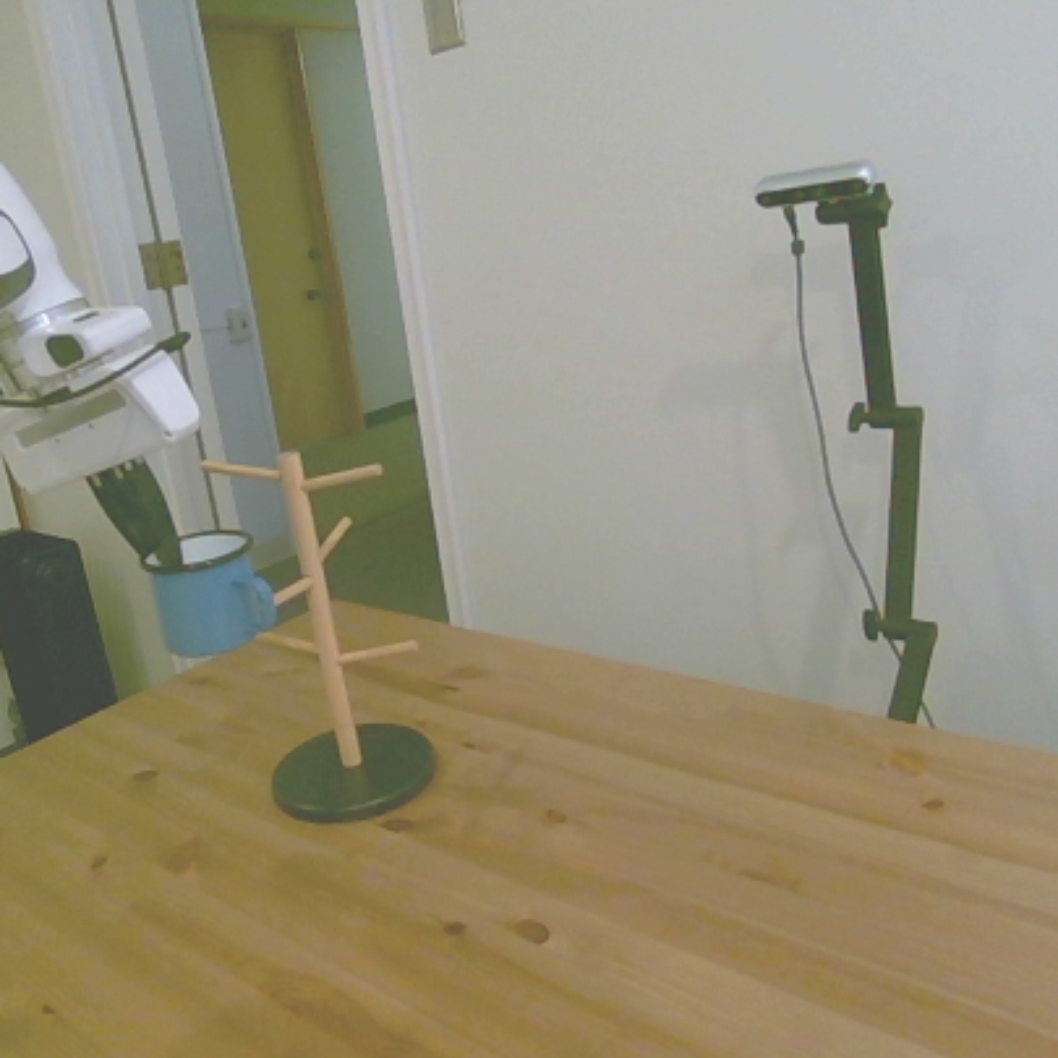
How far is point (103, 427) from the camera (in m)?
0.79
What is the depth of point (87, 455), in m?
0.81
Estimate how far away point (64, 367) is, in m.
0.76
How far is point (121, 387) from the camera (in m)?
0.76
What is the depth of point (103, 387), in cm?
77.5
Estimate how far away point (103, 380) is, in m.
0.76
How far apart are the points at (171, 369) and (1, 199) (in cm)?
16.9
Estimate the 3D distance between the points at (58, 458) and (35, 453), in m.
0.03
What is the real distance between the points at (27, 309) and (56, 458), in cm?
13.0
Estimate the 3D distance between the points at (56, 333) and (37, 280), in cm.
4.4
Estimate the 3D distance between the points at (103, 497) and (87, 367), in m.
0.13
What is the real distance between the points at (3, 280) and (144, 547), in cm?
24.2
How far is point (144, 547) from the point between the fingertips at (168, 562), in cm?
2.4
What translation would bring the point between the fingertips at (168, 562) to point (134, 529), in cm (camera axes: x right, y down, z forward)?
-2.2, -2.9, -1.7
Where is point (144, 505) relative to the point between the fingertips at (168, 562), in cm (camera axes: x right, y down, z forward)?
-1.0, -4.8, -2.9
